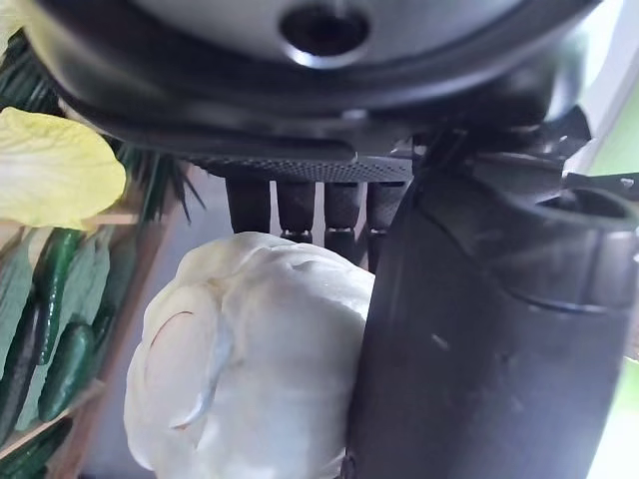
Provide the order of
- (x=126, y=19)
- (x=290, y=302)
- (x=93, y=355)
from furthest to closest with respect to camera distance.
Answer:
(x=93, y=355)
(x=290, y=302)
(x=126, y=19)

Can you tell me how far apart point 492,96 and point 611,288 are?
0.033 meters

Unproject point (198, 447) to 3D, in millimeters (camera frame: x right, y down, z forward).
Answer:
(-28, 39, 61)

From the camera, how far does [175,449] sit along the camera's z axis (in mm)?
63

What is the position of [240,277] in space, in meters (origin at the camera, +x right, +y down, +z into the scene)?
(-0.022, 0.006, 0.071)

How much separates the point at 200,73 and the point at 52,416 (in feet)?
2.372

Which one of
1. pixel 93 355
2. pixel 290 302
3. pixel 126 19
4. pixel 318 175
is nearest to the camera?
pixel 126 19

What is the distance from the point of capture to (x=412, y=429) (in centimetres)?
5.0

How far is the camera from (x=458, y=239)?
46 mm

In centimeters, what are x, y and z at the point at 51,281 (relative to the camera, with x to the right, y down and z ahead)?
(-39.5, 3.8, 41.4)

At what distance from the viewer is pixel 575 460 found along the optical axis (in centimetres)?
4.2

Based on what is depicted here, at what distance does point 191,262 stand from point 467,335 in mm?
74

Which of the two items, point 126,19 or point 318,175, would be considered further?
point 318,175

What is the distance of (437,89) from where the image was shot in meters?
0.046

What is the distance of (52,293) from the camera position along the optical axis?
1.379ft

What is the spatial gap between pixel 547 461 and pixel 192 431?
0.209 feet

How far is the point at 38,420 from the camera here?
47.3 cm

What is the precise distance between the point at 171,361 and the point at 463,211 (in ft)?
0.225

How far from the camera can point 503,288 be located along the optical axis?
0.138ft

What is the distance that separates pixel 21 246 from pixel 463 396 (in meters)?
0.518

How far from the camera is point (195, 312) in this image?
2.71 inches

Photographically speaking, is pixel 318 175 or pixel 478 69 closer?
pixel 478 69
